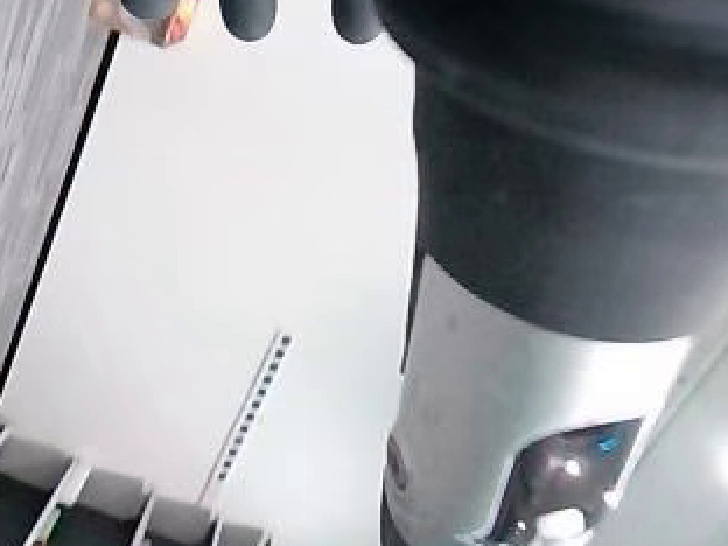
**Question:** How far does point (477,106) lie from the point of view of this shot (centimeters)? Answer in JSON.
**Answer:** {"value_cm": 7.0}

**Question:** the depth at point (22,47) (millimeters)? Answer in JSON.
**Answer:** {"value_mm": 1885}

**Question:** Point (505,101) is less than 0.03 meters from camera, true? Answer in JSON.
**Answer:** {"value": false}

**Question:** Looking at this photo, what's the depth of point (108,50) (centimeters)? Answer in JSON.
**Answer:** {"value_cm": 257.9}

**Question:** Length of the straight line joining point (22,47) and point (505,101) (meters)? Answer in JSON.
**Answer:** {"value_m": 2.151}

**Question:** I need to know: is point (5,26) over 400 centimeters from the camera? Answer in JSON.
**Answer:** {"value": false}

